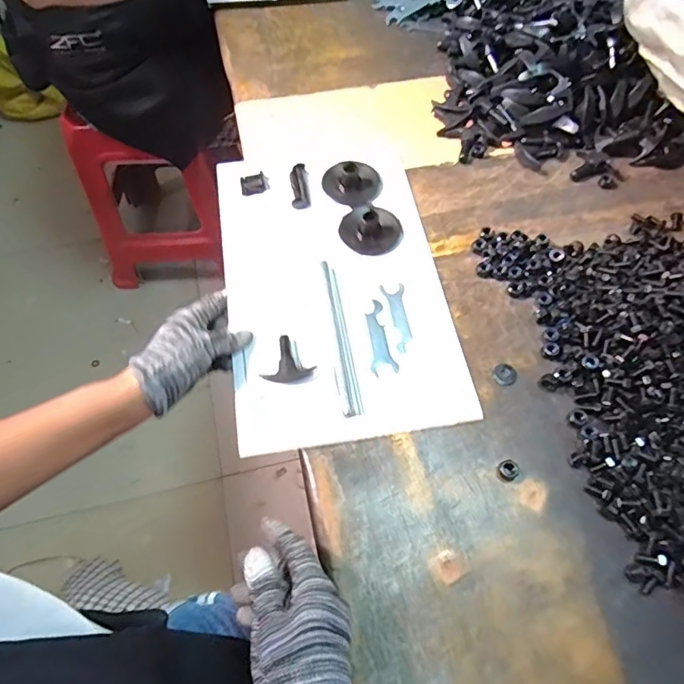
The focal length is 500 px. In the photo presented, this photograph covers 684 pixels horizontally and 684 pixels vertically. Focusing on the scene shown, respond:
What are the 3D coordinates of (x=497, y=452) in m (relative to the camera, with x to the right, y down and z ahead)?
(0.141, 0.100, 0.454)

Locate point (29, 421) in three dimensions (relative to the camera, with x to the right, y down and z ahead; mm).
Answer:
(-250, 63, 401)

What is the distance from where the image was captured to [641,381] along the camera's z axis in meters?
0.46

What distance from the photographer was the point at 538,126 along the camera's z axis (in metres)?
0.64

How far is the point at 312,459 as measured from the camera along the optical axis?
0.45 metres

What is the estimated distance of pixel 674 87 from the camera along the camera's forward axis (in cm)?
54.7

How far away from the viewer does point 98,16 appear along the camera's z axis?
0.82 meters

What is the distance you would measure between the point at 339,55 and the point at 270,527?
697mm

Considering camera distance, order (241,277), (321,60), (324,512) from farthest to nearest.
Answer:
1. (321,60)
2. (241,277)
3. (324,512)

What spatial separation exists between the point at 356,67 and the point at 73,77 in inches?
22.31

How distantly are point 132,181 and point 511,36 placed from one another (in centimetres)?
117.0

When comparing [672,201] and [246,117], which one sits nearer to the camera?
[672,201]

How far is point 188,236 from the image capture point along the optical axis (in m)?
1.27

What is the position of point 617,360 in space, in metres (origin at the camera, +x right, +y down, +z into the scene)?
(0.259, 0.017, 0.470)

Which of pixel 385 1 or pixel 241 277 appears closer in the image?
pixel 241 277

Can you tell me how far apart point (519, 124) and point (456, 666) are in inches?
23.87

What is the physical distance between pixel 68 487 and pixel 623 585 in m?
1.19

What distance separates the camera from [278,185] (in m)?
0.61

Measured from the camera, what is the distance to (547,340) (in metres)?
0.51

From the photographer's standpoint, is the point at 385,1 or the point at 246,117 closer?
the point at 246,117

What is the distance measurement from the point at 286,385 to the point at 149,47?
2.584 feet

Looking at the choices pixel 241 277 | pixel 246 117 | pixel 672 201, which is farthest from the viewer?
pixel 246 117

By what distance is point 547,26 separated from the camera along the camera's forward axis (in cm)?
66.3
